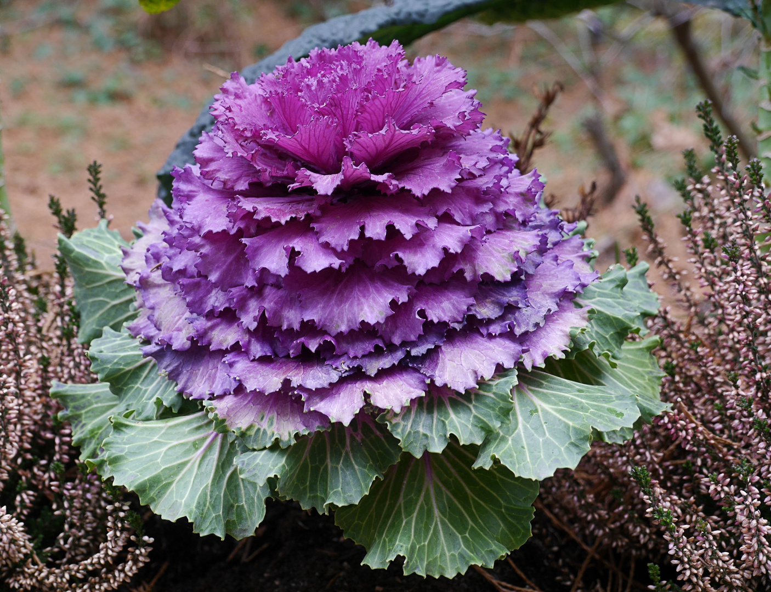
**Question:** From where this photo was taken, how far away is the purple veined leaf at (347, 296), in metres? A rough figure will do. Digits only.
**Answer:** 0.42

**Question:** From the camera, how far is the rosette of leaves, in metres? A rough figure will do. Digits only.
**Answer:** 0.42

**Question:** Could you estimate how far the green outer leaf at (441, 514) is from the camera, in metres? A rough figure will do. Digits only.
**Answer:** 0.43

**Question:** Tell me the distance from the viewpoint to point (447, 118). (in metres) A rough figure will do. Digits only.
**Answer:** 0.45

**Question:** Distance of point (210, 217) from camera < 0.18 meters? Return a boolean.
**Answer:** False

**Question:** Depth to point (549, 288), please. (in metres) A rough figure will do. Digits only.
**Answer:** 0.45

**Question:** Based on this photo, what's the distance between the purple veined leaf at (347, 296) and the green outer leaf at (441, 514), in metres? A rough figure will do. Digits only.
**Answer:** 0.11

